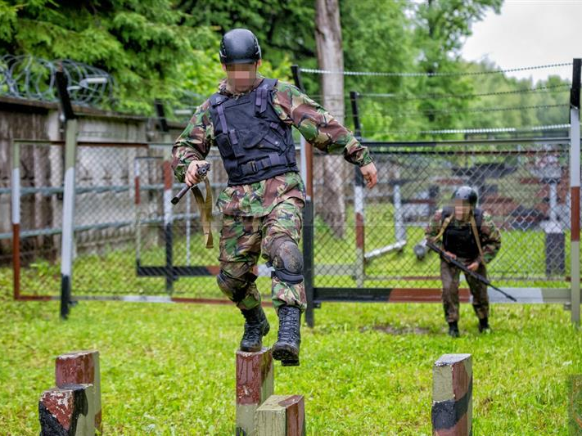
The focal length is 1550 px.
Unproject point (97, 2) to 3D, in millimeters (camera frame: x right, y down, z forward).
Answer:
(-3736, -4146, 29863)

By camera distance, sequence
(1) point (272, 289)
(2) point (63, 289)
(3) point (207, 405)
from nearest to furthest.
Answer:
(1) point (272, 289)
(3) point (207, 405)
(2) point (63, 289)

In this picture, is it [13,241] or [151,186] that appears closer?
[13,241]

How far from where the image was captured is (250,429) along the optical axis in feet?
26.7

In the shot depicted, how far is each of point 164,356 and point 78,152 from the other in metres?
11.5

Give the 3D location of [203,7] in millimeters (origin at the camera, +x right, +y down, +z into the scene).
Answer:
(-2637, -6333, 46685)

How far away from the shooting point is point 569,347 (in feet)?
42.8

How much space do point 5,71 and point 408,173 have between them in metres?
6.54

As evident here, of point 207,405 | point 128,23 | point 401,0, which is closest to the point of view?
point 207,405

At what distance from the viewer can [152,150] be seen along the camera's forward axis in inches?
1030

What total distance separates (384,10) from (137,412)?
43530 mm

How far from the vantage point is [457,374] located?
650cm

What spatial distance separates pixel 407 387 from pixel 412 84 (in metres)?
52.5

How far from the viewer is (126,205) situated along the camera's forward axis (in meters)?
26.7

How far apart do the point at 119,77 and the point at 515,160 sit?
1466 centimetres

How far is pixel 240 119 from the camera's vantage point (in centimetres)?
925

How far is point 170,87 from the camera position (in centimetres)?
3142

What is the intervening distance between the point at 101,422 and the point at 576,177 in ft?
21.8

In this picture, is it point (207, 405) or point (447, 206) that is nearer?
point (207, 405)

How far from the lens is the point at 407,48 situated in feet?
192

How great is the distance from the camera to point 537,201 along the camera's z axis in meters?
18.4

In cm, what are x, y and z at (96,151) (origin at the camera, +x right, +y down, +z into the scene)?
(-328, -112, 2612)

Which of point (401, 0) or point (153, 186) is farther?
point (401, 0)
